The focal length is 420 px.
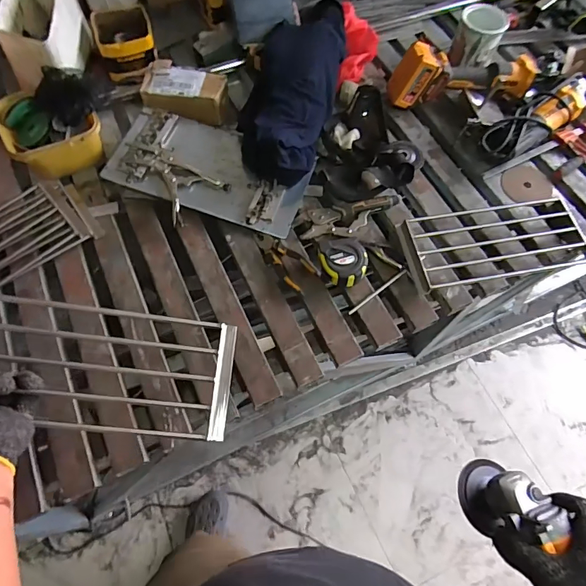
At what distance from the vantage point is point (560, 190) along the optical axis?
84.6cm

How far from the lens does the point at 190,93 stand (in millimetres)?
849

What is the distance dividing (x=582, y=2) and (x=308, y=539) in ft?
5.565

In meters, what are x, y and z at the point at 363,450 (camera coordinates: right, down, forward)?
(0.243, 0.543, 1.451)

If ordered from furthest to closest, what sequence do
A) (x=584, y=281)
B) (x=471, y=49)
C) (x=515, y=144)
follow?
1. (x=584, y=281)
2. (x=471, y=49)
3. (x=515, y=144)

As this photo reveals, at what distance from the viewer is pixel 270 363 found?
71.3cm

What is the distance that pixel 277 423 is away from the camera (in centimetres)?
134.6

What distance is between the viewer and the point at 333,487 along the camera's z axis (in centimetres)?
138.4

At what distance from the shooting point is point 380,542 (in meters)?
1.297

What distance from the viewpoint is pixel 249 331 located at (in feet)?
2.384

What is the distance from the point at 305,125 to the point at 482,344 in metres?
1.201

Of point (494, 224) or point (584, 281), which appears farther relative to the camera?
point (584, 281)

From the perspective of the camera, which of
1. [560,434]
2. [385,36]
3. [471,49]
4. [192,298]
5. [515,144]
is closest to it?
[192,298]

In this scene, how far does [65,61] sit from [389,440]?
1410 mm

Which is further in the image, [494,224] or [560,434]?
[560,434]

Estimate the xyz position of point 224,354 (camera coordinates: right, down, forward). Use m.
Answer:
(-0.091, 0.082, 0.563)

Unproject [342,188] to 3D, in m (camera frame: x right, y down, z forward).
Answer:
(0.098, -0.208, 0.836)

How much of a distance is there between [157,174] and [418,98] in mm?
579

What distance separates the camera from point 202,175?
81.1 cm

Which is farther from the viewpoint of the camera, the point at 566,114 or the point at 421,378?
the point at 421,378

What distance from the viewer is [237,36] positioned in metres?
0.920

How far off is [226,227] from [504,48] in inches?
32.57

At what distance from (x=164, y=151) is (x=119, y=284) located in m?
0.280
